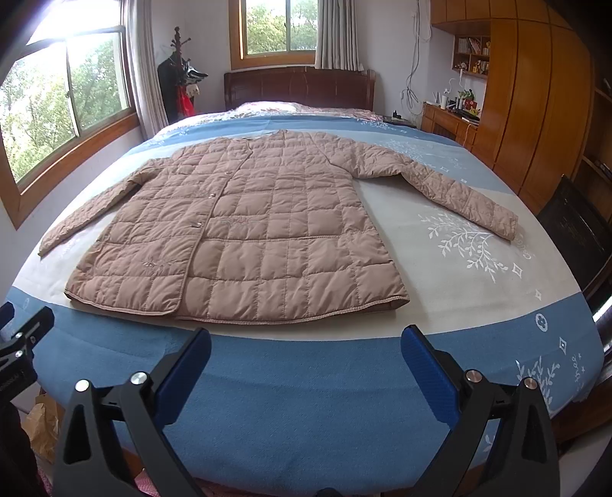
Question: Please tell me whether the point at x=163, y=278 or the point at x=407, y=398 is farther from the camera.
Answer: The point at x=163, y=278 is more distant.

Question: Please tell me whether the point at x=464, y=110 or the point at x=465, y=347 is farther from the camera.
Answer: The point at x=464, y=110 is more distant.

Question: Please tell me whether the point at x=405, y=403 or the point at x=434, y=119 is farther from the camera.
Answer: The point at x=434, y=119 is more distant.

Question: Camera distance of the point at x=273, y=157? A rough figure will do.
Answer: The camera is 493 mm from the point at x=273, y=157.

